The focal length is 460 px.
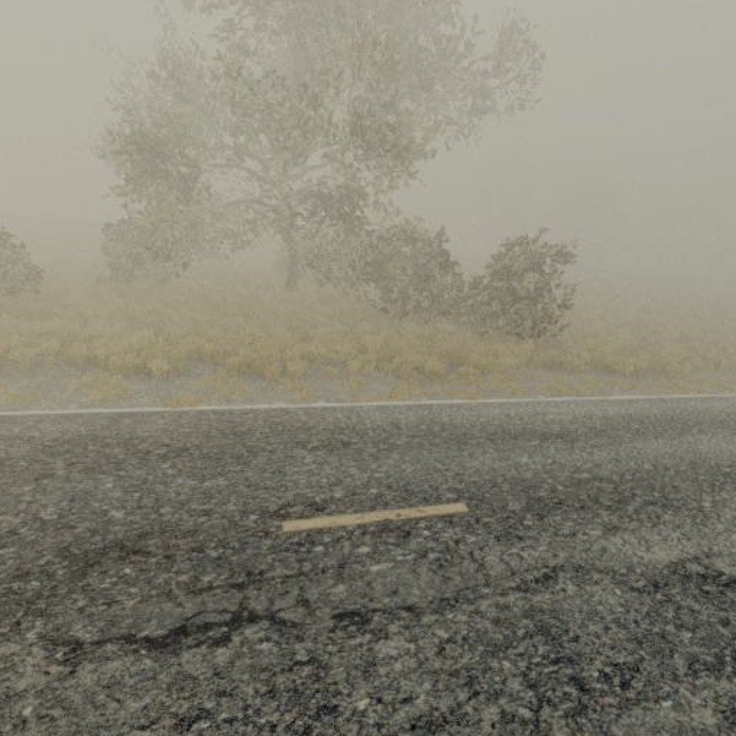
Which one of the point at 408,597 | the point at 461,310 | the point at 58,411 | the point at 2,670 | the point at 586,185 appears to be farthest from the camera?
the point at 586,185

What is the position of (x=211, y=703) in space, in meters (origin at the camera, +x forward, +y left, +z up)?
(3.09, 1.07, -2.31)

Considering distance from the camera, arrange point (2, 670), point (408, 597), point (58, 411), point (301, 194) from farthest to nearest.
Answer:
point (301, 194) > point (58, 411) > point (408, 597) > point (2, 670)

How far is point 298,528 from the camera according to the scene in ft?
16.1

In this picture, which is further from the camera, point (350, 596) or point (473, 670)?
point (350, 596)

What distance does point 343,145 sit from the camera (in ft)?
41.1

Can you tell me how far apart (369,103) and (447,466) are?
455 inches

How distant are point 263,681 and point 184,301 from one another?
15.4 m

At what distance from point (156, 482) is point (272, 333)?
8429mm

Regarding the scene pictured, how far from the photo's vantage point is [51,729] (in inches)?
112

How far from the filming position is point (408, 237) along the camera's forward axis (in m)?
15.3

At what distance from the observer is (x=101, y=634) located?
3.51 metres

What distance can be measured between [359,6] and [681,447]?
13.8 m

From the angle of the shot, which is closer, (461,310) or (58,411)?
(58,411)

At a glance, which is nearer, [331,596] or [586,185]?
[331,596]

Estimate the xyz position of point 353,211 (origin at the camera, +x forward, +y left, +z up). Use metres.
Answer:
(15.37, 0.46, 5.04)

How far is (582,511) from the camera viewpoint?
5.73 meters

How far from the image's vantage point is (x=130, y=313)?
525 inches

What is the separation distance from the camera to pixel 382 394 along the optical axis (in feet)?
32.5

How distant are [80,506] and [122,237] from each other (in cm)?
1512

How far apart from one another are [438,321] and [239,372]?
835 centimetres
